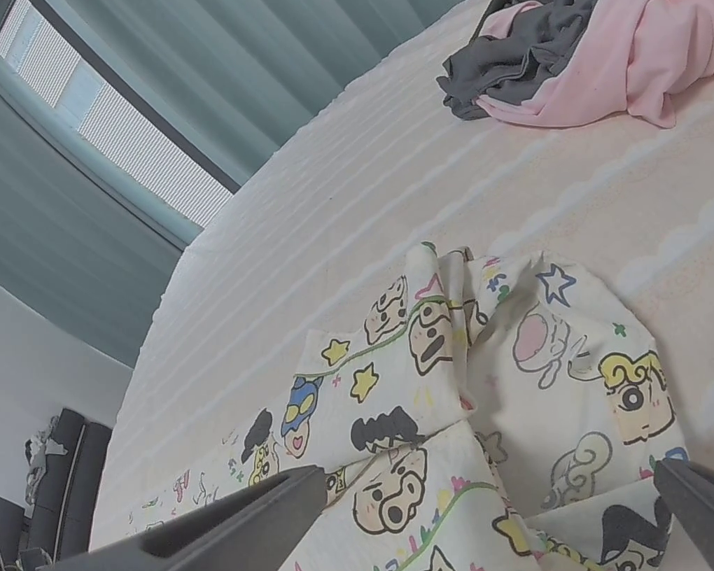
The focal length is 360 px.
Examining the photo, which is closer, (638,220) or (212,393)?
(638,220)

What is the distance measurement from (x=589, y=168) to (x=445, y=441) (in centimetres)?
19.9

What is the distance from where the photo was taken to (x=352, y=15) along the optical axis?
123.8 centimetres

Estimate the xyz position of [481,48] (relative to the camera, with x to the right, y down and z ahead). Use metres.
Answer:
(0.105, -0.231, 0.298)

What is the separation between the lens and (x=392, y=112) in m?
0.59

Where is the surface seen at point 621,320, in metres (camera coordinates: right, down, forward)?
(0.119, 0.016, 0.135)

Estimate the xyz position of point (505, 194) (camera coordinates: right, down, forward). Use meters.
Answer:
(0.108, -0.069, 0.251)

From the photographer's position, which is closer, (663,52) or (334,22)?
(663,52)

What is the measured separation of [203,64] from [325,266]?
1.43 meters

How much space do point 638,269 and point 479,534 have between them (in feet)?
0.48

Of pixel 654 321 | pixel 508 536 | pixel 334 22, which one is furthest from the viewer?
pixel 334 22

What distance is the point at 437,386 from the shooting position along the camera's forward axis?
16.4 cm

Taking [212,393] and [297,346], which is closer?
[297,346]

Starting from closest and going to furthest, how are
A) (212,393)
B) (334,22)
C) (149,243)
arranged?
(212,393)
(334,22)
(149,243)

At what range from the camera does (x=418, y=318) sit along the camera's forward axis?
0.19 m

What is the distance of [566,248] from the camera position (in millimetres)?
186

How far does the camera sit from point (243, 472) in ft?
0.96

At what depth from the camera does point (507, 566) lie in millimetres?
95

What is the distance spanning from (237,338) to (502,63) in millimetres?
446

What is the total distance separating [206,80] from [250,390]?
4.881ft

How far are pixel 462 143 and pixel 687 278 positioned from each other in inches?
10.65

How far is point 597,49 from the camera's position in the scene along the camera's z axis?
18.8 centimetres

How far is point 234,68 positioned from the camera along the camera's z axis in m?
1.38
